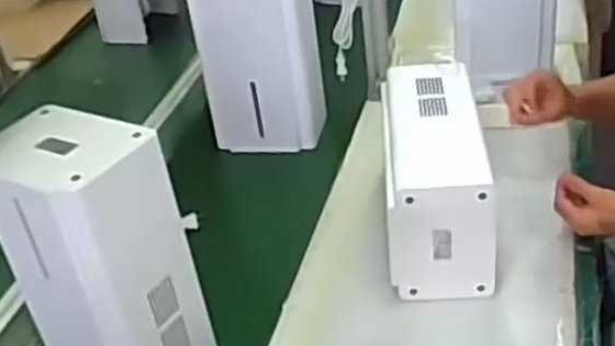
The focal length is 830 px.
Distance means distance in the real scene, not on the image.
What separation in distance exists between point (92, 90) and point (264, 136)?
0.563 m

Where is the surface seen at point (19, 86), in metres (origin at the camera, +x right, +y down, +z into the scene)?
(-0.642, -0.194, 1.879)

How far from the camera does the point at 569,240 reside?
1.203 meters

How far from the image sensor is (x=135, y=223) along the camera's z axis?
95.8cm

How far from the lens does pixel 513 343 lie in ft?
3.535

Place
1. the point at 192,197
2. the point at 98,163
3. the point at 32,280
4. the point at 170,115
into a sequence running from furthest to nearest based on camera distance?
the point at 170,115 → the point at 192,197 → the point at 32,280 → the point at 98,163

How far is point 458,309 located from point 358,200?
0.957 feet

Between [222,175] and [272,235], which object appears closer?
[272,235]

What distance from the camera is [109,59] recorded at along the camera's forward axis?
2055 mm

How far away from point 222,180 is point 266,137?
15.7cm

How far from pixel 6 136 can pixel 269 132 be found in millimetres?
608

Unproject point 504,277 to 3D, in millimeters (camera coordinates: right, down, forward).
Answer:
(278, 147, 1155)

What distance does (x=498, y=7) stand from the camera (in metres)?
1.540

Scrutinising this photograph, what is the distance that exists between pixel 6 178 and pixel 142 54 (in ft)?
3.986

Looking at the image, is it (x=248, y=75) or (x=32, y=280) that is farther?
(x=248, y=75)

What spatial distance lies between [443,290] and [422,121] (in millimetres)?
245

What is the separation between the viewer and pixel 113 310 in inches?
38.07

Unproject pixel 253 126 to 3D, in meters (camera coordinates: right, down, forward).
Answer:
(-0.100, -0.085, 1.529)

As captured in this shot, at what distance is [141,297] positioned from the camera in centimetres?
99.3

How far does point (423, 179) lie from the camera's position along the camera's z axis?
1.074m

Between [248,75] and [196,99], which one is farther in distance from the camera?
[196,99]

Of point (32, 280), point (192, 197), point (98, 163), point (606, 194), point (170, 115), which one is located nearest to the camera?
point (98, 163)

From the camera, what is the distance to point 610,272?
1.345 meters
